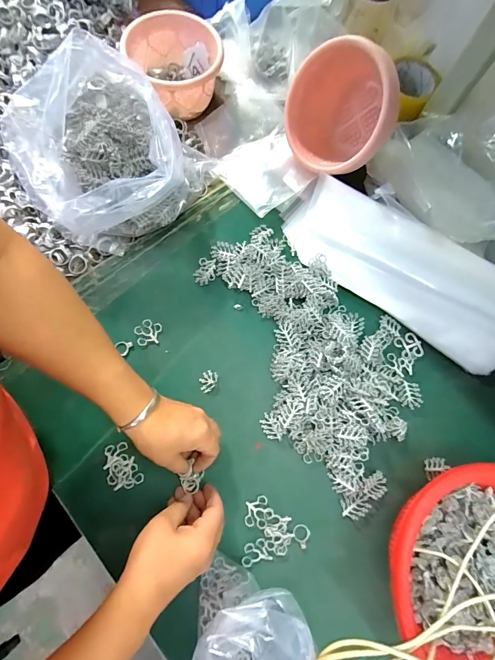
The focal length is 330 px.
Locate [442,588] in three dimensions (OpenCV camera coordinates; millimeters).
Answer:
(219, 290, 369)

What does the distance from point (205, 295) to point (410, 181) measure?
1.178 ft

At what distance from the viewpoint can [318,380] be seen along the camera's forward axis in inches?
17.04

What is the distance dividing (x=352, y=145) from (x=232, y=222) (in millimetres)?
225

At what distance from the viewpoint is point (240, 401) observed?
1.416 feet

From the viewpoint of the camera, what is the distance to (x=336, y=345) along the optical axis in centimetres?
43.3

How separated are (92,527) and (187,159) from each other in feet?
1.595

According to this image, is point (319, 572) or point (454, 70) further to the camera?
point (454, 70)

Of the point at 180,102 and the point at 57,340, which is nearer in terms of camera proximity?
the point at 57,340

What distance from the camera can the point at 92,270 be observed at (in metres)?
0.461

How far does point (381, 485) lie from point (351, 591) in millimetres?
120

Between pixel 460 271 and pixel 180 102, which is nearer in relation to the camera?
pixel 460 271

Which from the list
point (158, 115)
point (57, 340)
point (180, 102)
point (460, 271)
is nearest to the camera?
point (57, 340)

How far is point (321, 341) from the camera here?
455 mm

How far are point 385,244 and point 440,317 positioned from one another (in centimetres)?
12.8

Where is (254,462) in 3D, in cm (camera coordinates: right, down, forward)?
(0.9, 16.6, 41.4)

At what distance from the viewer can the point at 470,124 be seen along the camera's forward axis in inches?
19.63

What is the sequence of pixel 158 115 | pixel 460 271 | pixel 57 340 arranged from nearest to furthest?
pixel 57 340 → pixel 158 115 → pixel 460 271

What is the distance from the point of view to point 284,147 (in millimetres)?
517

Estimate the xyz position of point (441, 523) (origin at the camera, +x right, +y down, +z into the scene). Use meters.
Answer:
(0.230, 0.229, 0.389)

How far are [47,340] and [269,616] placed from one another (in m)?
0.287

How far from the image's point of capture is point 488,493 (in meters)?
0.394

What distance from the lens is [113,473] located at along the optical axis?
391mm
